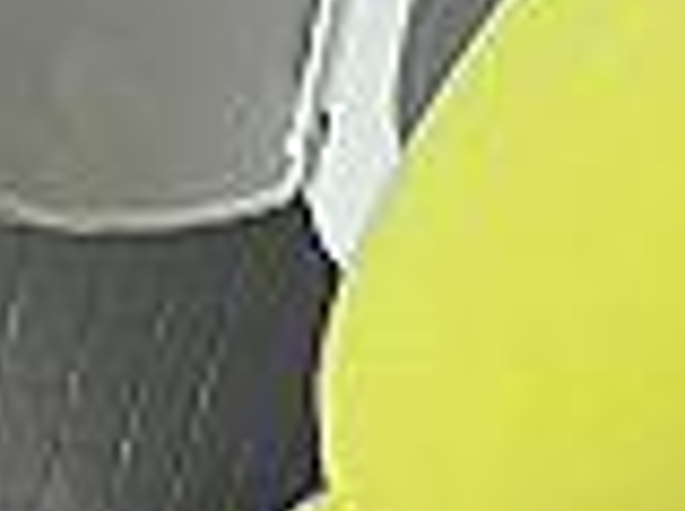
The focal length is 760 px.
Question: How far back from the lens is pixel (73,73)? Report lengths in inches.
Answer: 21.5 inches

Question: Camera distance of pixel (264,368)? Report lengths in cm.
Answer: 102.9 centimetres

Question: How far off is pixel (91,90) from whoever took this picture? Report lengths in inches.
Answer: 21.7 inches

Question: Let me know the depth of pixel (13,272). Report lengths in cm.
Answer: 83.7 centimetres

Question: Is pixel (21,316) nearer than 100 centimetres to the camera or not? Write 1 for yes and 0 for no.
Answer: 1

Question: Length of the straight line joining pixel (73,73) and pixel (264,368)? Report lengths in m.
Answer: 0.567 metres

